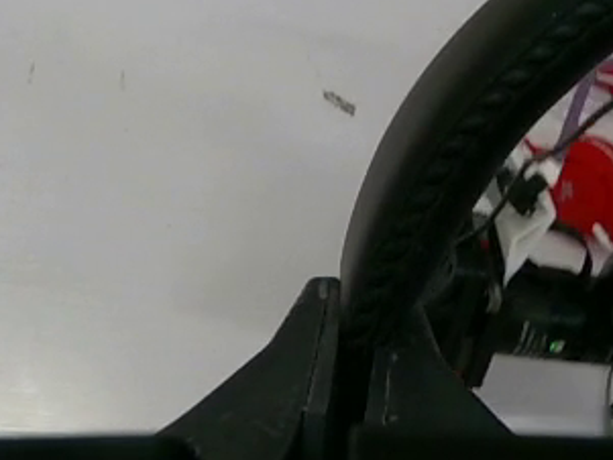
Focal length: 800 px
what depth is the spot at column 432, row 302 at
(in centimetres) Approximately 43.6 cm
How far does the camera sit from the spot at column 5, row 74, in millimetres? Approximately 605 mm
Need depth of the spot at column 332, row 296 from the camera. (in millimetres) Approximately 135 mm
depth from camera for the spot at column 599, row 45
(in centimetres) Approximately 9.7 cm
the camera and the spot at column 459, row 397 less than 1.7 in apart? No
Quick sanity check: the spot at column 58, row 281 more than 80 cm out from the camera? No
